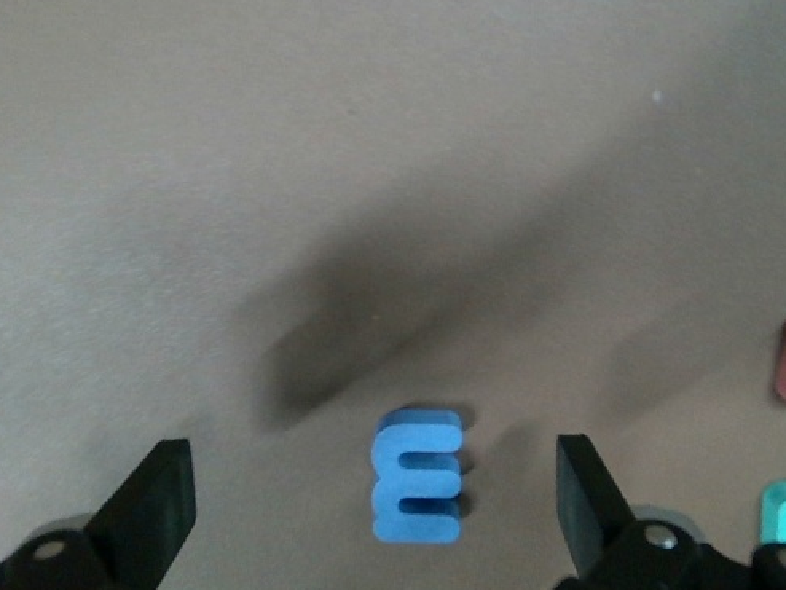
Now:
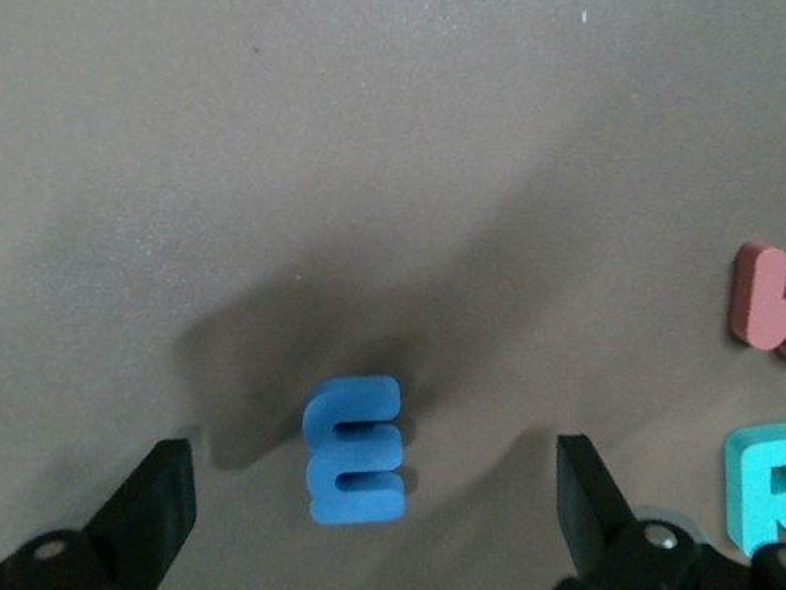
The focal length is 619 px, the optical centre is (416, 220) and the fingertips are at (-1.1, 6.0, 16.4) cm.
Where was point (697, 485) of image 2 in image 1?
[732, 531]
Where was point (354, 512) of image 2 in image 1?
[412, 533]
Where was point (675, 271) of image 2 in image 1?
[723, 331]
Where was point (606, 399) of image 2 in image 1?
[647, 438]
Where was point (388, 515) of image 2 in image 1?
[443, 538]
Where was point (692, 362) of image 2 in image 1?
[736, 415]
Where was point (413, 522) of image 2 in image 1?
[464, 543]
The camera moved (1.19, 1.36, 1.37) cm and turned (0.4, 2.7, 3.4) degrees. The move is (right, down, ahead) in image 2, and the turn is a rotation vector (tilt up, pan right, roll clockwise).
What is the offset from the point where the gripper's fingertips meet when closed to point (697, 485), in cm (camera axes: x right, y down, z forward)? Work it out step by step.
Match in image 1: (732, 531)
Lens distortion: small
With the camera's turn undone = (732, 531) rotated by (-0.4, -2.7, -3.4) degrees = (715, 511)
Shift in y = 511 - 485 = 26 px
Pixels from centre = 511 - 220 = 291 px
Depth = (focal length * move down - pixels from centre * move ahead) / shift = (619 * 1.36 - 291 * 1.37) / 26 = (841.84 - 398.67) / 26 = 443.17 / 26 = 17.0 cm
Right of the camera = (x - centre x) * depth / focal length = (697 - 416) * 17.0 / 619 = 7.7 cm
Down from the camera = (y - centre y) * depth / focal length = (485 - 220) * 17.0 / 619 = 7.3 cm
Offset = (right, down, depth) - fingertips = (7.7, 7.3, 17.0) - (-1.1, 6.0, 16.4) = (8.8, 1.3, 0.6) cm
Is that point where the fingertips would close? no
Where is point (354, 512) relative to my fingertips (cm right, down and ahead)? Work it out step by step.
Match in image 1: (412, 533)
Lens distortion: small
With the camera's turn undone = (412, 533) rotated by (-0.4, -2.7, -3.4) degrees = (402, 539)
Shift in x = 402 - 354 = 48 px
Pixels from centre = 402 - 416 = -14 px
Depth = (focal length * move right - pixels from centre * move ahead) / shift = (619 * 1.19 - (-14) * 1.37) / 48 = (736.61 - (-19.18)) / 48 = 755.79 / 48 = 15.7 cm
Right of the camera = (x - centre x) * depth / focal length = (354 - 416) * 15.7 / 619 = -1.6 cm
Down from the camera = (y - centre y) * depth / focal length = (512 - 220) * 15.7 / 619 = 7.4 cm
Offset = (right, down, depth) - fingertips = (-1.6, 7.4, 15.7) - (-1.1, 6.0, 16.4) = (-0.5, 1.4, -0.7) cm
Is that point where the fingertips would close? maybe
